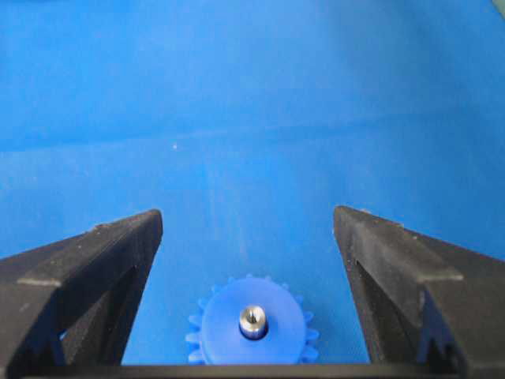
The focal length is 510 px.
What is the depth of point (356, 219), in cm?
13.3
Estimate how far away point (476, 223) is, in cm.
31.9
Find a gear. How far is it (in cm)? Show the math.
Location: (251, 323)
Edges: (188, 320), (311, 318)
Size in the image = √((311 − 188)² + (320 − 318)²) = 123 px
Real size ≈ 6.0 cm
Distance from the camera = focal length × real size / size in the image = 510 × 6.0 / 123 = 24.9 cm
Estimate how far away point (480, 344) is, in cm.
7.7
